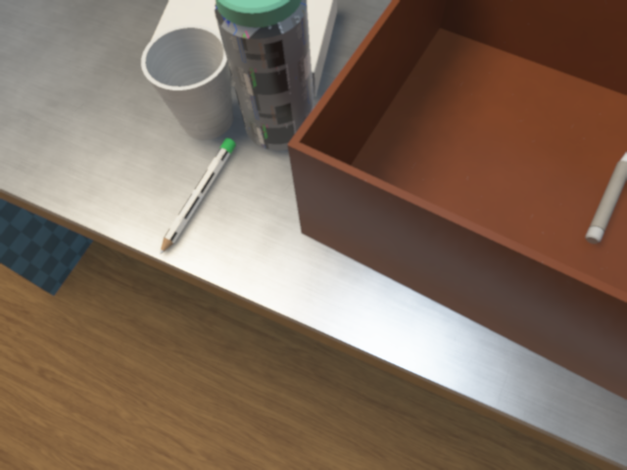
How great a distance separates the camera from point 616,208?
39.6 centimetres

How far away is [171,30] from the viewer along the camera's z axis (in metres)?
0.401

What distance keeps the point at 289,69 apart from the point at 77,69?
25.9 cm

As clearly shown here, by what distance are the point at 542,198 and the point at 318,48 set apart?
0.750ft

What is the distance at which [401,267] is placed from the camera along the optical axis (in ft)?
1.162

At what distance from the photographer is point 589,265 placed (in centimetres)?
37.7

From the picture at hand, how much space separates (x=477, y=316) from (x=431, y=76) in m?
0.231

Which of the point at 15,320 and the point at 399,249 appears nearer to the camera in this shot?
the point at 399,249

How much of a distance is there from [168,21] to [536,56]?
341 millimetres

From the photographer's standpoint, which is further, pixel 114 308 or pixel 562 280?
pixel 114 308

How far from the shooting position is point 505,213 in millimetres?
399

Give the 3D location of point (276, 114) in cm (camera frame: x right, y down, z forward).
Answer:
(-2.8, -9.4, 38.8)

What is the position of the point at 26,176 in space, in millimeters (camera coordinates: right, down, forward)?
(-251, -51, 439)

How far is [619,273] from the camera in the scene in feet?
1.224

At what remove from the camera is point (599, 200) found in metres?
0.400

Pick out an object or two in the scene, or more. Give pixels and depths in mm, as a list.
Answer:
- pencil [197, 194]: 411 mm
- cup [188, 67]: 432 mm

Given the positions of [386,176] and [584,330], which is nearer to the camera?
[584,330]

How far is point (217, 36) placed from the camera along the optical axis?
39.6 centimetres
